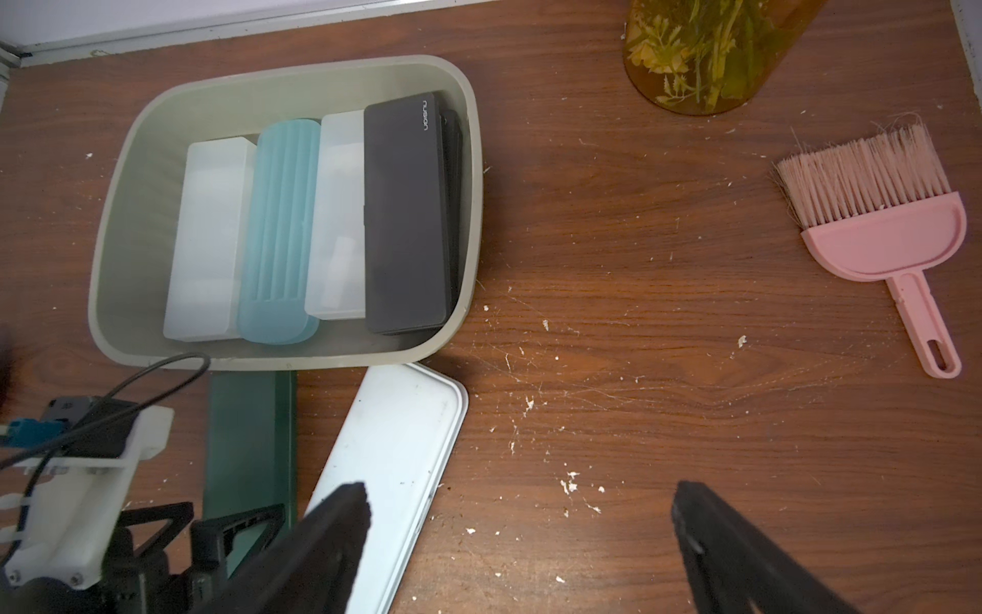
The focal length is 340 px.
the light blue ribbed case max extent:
22.2 cm
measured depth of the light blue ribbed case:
32.5 cm
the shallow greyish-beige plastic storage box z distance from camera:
35.5 cm
